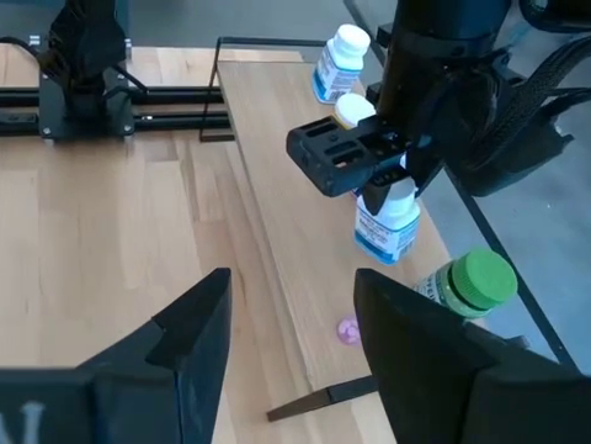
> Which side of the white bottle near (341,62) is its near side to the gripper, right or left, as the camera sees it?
left
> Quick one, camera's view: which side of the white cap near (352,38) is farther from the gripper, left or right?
right
